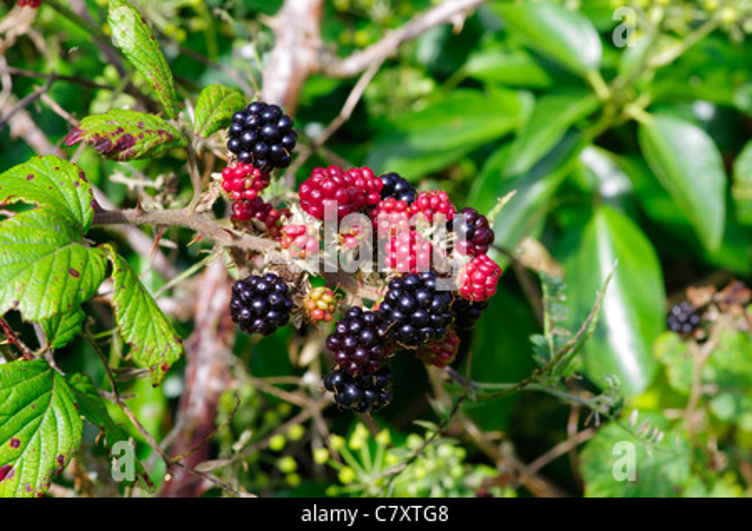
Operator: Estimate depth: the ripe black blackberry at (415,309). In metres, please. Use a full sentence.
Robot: Relative to the camera, the ripe black blackberry at (415,309) sits at a depth of 0.251 metres.
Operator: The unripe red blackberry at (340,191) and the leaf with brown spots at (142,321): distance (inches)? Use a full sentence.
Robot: The Euclidean distance from the unripe red blackberry at (340,191) to the leaf with brown spots at (142,321) measures 2.3 inches.
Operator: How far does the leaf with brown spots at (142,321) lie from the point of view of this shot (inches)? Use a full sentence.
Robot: From where the picture was taken, the leaf with brown spots at (142,321) is about 10.0 inches away.
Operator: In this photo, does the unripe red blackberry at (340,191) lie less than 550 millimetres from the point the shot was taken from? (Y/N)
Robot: Y
